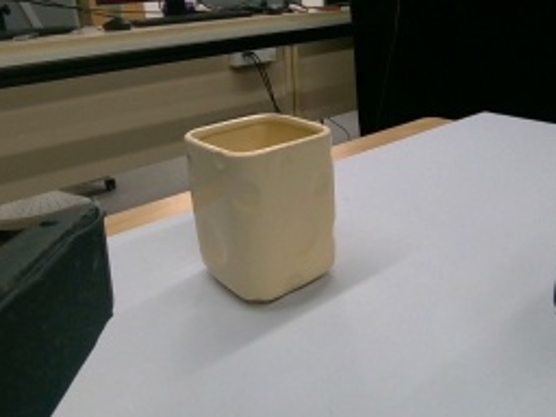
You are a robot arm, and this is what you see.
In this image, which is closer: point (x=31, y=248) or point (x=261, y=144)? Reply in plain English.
Comparing how far point (x=31, y=248) and point (x=261, y=144) are from the camera, the nearer is point (x=31, y=248).
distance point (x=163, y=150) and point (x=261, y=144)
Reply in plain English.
As the crow flies, point (x=163, y=150) to point (x=261, y=144) is 128 centimetres.
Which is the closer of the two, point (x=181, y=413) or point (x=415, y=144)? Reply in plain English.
Looking at point (x=181, y=413) and point (x=415, y=144), what sits nearer the lens is point (x=181, y=413).
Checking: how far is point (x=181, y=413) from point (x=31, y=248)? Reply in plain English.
The real-world distance between point (x=181, y=413) and point (x=31, y=248) is approximately 20 centimetres.
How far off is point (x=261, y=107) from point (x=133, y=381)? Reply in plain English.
The estimated distance from point (x=261, y=107) to point (x=133, y=381) is 155 centimetres.
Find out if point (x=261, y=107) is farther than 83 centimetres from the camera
Yes.
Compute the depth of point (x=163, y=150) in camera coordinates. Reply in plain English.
The z-distance from the camera to point (x=163, y=150) is 158 centimetres.
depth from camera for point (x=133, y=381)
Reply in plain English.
Point (x=133, y=381) has a depth from the camera of 26 centimetres.
